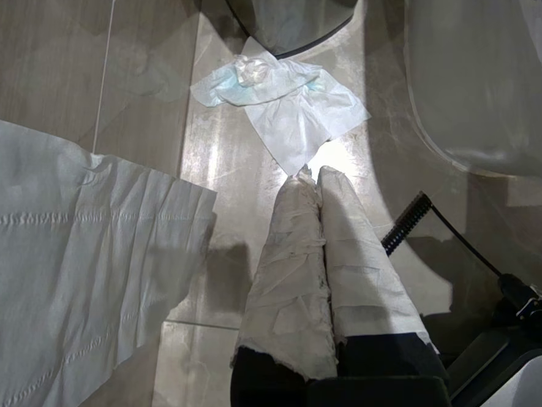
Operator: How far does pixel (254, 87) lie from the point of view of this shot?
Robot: Around 24.6 in.
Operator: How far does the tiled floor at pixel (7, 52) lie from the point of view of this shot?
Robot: Around 9.6 in.
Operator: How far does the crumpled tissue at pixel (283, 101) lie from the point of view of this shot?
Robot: Around 24.6 in.
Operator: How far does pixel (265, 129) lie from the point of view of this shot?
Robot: Around 24.8 in.
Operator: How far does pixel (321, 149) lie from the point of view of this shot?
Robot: Around 24.7 in.
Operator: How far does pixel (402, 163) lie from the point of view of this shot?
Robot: Around 24.8 in.
